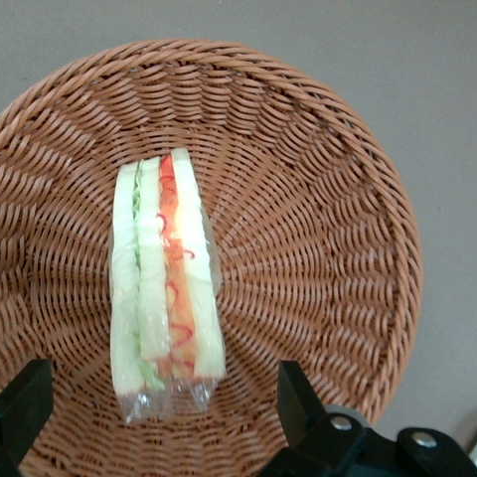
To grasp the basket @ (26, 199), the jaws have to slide left.
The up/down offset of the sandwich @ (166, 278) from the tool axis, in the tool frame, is 3.3 cm up.
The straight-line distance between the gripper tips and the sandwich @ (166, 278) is 4.0 cm.
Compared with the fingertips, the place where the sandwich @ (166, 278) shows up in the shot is higher.
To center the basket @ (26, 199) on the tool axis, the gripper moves 9.9 cm left and 6.6 cm up.
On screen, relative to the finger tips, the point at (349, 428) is lower.
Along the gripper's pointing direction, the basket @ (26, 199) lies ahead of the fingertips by 10.2 cm.
